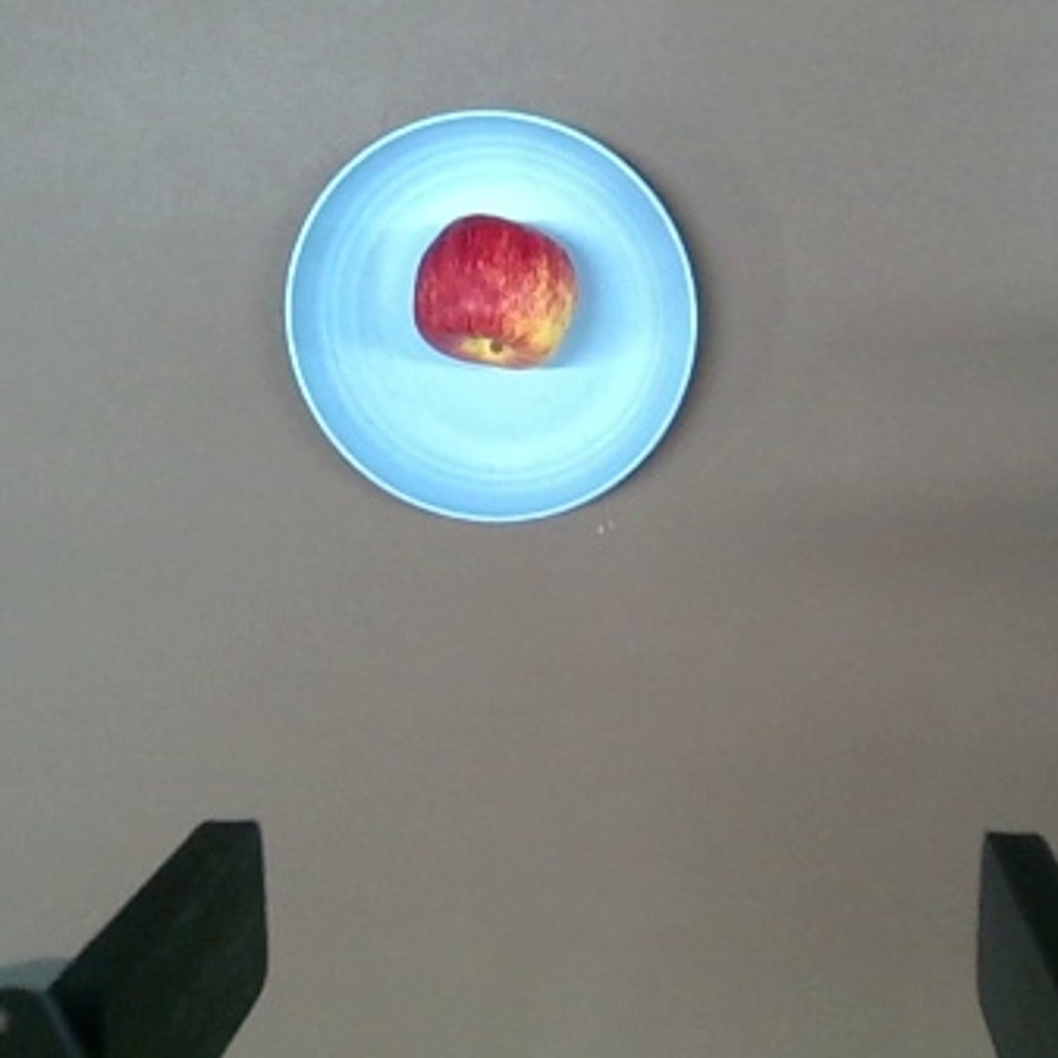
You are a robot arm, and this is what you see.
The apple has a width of 6.9cm.
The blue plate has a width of 19.8cm.
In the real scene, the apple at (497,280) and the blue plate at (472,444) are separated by 11.5cm, point to point.
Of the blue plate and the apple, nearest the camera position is the apple.
